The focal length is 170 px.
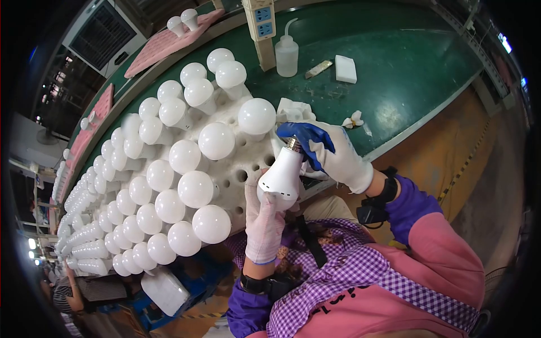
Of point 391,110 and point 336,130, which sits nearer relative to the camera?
point 336,130

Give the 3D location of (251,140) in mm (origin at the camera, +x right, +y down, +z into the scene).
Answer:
(-47, -54, 358)

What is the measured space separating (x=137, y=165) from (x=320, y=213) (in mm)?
548

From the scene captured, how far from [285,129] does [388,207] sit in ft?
0.773

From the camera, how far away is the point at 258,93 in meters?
0.462

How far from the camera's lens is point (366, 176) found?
23.2 centimetres

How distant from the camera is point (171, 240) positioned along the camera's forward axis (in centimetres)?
24.2

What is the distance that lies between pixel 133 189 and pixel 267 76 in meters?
0.463

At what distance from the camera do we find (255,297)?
0.250m

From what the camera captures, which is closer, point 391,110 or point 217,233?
point 217,233

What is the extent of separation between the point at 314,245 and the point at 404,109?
1.569 feet

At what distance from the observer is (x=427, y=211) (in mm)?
218

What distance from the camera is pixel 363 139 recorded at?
407 mm

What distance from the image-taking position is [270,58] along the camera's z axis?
1.374 feet

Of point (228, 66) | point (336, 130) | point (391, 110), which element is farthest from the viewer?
point (391, 110)

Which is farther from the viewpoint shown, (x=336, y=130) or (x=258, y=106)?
(x=258, y=106)

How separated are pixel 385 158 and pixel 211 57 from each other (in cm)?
138.5

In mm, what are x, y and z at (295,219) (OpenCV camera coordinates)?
(60, 149, 466)

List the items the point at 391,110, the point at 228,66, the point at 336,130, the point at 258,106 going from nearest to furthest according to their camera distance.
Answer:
1. the point at 336,130
2. the point at 258,106
3. the point at 228,66
4. the point at 391,110

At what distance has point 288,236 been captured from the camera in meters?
0.410

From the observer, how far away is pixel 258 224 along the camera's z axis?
23.7cm

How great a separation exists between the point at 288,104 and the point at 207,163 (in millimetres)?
254

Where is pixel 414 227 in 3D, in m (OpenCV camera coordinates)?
(0.245, 0.107, 0.213)
